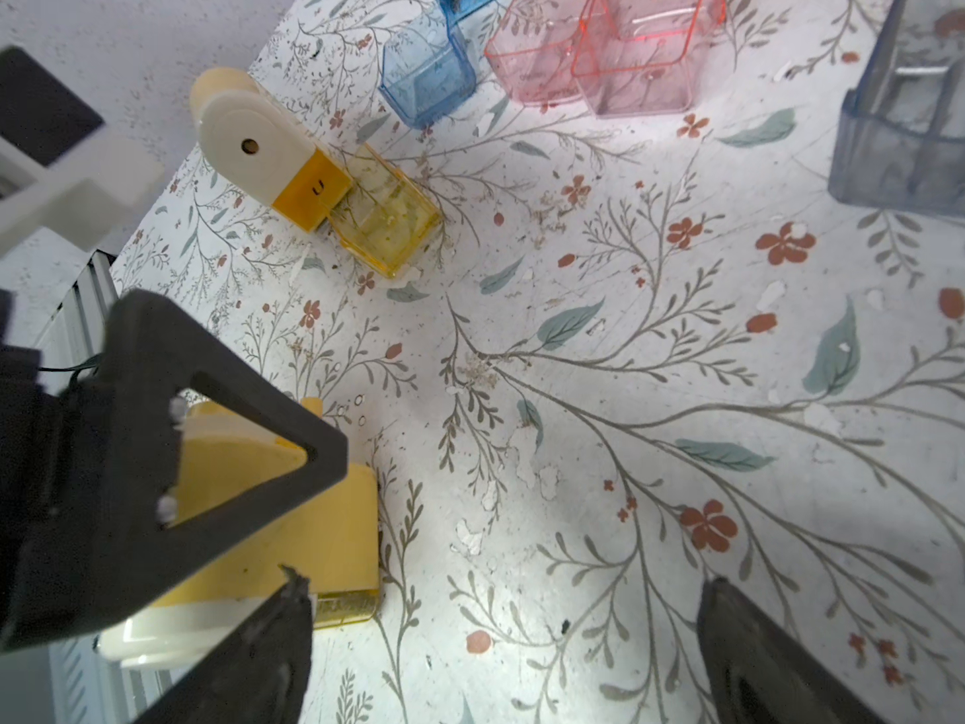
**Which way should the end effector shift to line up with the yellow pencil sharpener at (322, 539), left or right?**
Left

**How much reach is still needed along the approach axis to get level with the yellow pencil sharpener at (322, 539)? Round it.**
0.06 m

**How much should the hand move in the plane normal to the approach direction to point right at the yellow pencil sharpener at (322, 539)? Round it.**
0.07 m left; 0.05 m down

